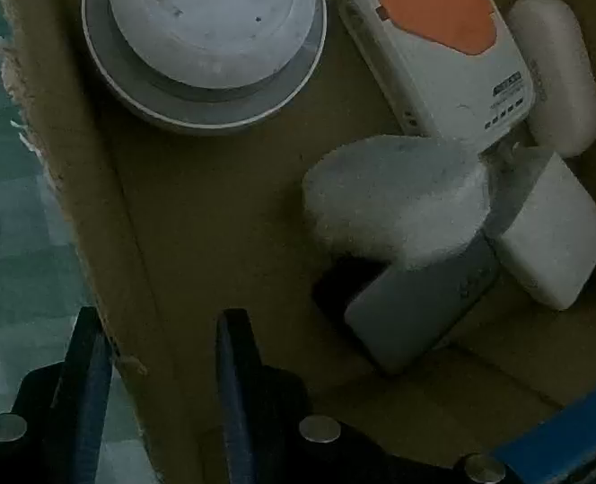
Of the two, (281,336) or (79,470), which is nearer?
(79,470)

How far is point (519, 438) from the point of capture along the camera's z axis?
0.547 feet

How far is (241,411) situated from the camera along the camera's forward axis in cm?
9.0

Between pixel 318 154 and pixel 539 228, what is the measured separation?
10.4 centimetres

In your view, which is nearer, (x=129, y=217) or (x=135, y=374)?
(x=135, y=374)

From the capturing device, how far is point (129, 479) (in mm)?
223

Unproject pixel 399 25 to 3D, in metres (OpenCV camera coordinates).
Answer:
(0.042, -0.080, 0.198)

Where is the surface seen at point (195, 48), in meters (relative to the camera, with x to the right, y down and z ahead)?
(-0.026, -0.050, 0.135)

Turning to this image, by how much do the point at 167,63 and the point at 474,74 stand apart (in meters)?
0.132

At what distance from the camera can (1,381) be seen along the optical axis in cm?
20.2

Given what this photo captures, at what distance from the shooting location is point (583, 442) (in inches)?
6.10

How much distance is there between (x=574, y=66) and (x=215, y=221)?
17.3 cm

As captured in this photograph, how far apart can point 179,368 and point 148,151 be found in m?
0.088

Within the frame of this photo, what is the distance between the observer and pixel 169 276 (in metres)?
0.211

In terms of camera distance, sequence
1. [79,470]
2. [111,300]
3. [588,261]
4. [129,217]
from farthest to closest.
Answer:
1. [588,261]
2. [129,217]
3. [111,300]
4. [79,470]

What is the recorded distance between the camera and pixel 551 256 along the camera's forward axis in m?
0.230

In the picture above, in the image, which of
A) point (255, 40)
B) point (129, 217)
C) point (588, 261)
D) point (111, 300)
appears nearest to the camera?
point (111, 300)

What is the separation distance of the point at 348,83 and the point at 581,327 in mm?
151

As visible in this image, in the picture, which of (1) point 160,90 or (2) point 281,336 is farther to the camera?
(2) point 281,336

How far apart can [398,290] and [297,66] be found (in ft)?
0.292

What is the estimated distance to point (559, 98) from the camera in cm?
22.0

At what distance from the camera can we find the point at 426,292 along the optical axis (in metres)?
0.205

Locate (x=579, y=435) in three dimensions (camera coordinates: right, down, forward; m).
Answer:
(0.097, 0.065, 0.158)
